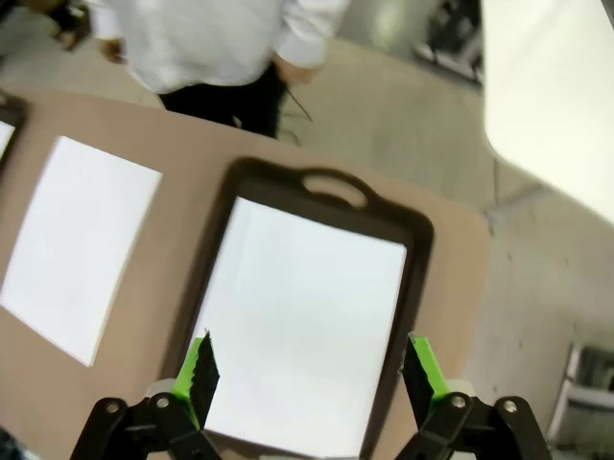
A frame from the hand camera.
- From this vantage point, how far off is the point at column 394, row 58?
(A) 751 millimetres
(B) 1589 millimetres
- B
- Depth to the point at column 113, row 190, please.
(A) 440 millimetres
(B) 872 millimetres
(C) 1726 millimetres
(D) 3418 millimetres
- A
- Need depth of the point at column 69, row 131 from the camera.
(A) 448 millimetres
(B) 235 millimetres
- A
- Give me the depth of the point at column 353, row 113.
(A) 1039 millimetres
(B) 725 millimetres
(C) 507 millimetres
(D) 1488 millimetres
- D
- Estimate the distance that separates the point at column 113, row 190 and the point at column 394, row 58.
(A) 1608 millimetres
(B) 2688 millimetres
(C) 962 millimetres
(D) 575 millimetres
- A
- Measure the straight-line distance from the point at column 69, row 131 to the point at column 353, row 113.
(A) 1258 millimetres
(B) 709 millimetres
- A
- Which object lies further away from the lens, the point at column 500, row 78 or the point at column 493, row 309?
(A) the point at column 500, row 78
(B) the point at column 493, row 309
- B
